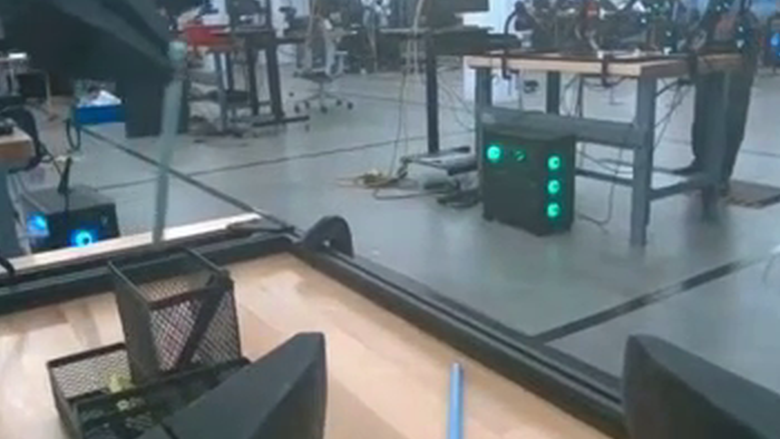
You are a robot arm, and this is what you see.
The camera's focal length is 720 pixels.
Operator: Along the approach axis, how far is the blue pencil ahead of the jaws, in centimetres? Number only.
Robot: 36.1
